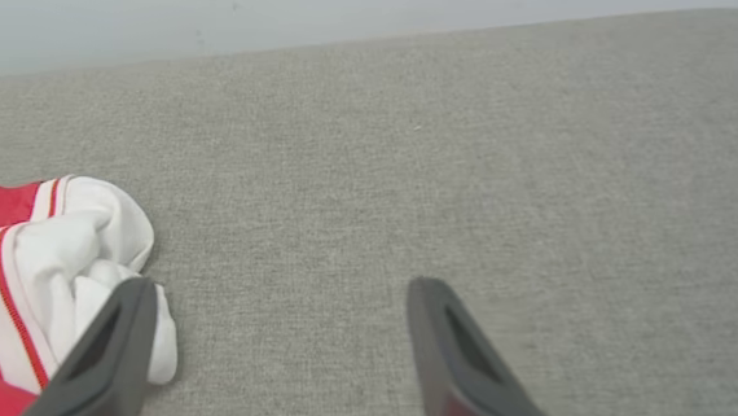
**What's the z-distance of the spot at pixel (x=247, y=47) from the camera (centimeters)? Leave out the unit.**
58.9

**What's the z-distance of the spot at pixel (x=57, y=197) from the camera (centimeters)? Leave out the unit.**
24.9

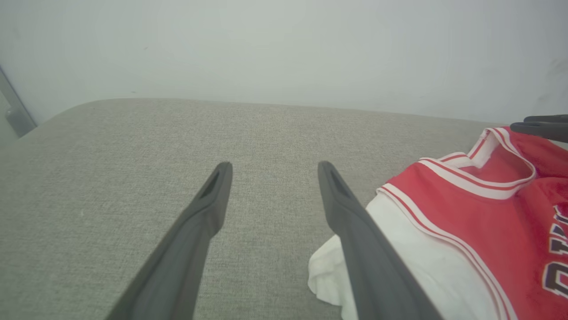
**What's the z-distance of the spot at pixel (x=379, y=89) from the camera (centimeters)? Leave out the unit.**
54.8

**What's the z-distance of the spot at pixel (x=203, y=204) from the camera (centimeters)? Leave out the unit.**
7.7

